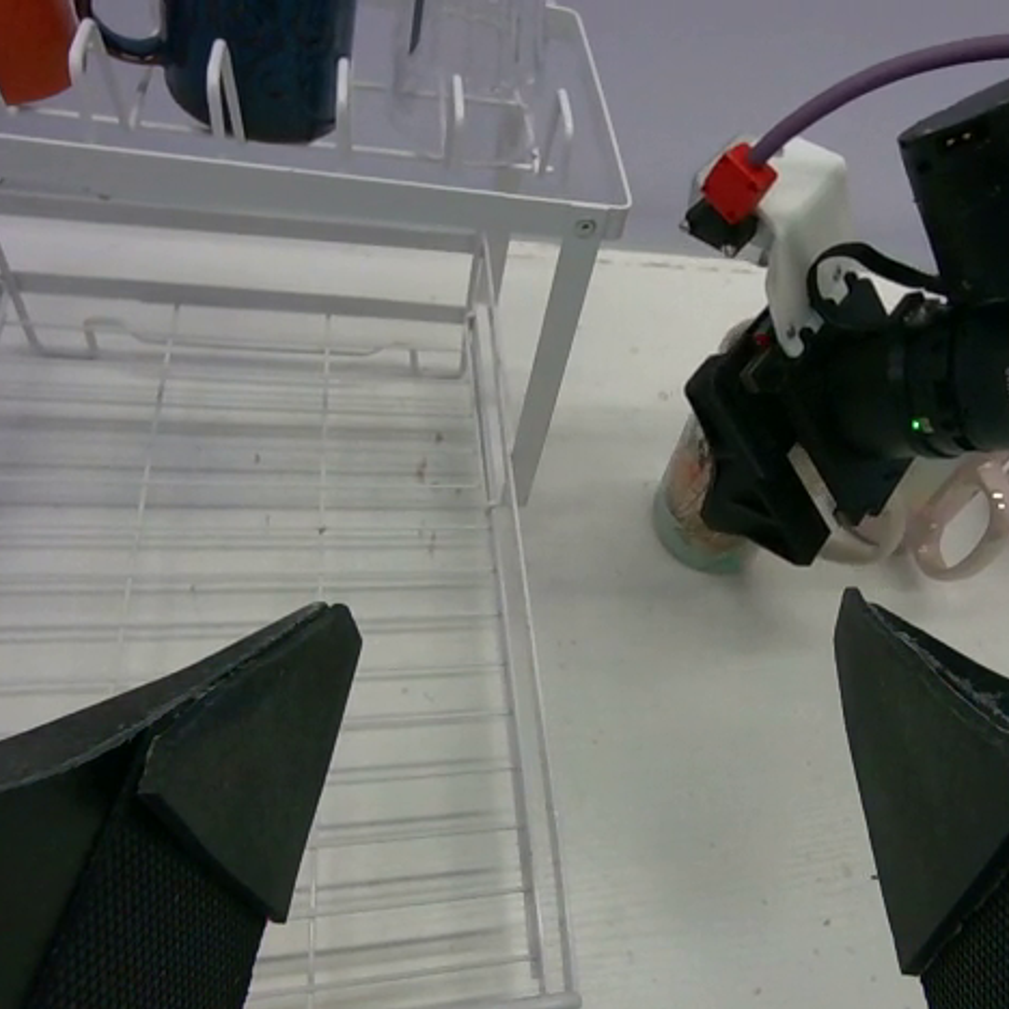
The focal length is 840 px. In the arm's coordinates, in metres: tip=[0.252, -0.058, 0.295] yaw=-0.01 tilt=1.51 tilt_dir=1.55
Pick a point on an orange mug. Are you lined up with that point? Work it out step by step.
Orange mug: at (22, 33)
Where the gripper would land, going straight down: (466, 975)
Error right in the picture ≈ -0.190 m
Error up in the picture ≈ 0.223 m
Picture right, in the arm's axes = (cos(yaw), sin(yaw)) = (cos(-0.01), sin(-0.01)) = (1.000, -0.010)
Picture up, in the arm's axes = (-sin(yaw), cos(yaw)) = (0.010, 1.000)
Move = error right * picture right + error up * picture up = -0.190 * (1.000, -0.010) + 0.223 * (0.010, 1.000) = (-0.188, 0.225) m
Target = tip + move = (0.252, -0.058) + (-0.188, 0.225) = (0.064, 0.167) m
Distance to move = sqrt((-0.188)^2 + 0.225^2) = 0.293 m
Lined up (within 0.02 m)? 0.293 >= 0.02, so no
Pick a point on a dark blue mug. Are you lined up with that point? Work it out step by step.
Dark blue mug: at (285, 44)
Where the gripper would land, going straight down: (466, 975)
Error right in the picture ≈ -0.108 m
Error up in the picture ≈ 0.228 m
Picture right, in the arm's axes = (cos(yaw), sin(yaw)) = (cos(-0.01), sin(-0.01)) = (1.000, -0.010)
Picture up, in the arm's axes = (-sin(yaw), cos(yaw)) = (0.010, 1.000)
Move = error right * picture right + error up * picture up = -0.108 * (1.000, -0.010) + 0.228 * (0.010, 1.000) = (-0.106, 0.229) m
Target = tip + move = (0.252, -0.058) + (-0.106, 0.229) = (0.146, 0.171) m
Distance to move = sqrt((-0.106)^2 + 0.229^2) = 0.252 m
Lined up (within 0.02 m)? 0.252 >= 0.02, so no
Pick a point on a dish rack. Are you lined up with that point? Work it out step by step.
Dish rack: at (218, 393)
Where the gripper would land, going straight down: (466, 975)
Error right in the picture ≈ -0.187 m
Error up in the picture ≈ 0.306 m
Picture right, in the arm's axes = (cos(yaw), sin(yaw)) = (cos(-0.01), sin(-0.01)) = (1.000, -0.010)
Picture up, in the arm's axes = (-sin(yaw), cos(yaw)) = (0.010, 1.000)
Move = error right * picture right + error up * picture up = -0.187 * (1.000, -0.010) + 0.306 * (0.010, 1.000) = (-0.184, 0.308) m
Target = tip + move = (0.252, -0.058) + (-0.184, 0.308) = (0.068, 0.250) m
Distance to move = sqrt((-0.184)^2 + 0.308^2) = 0.359 m
Lined up (within 0.02 m)? 0.359 >= 0.02, so no
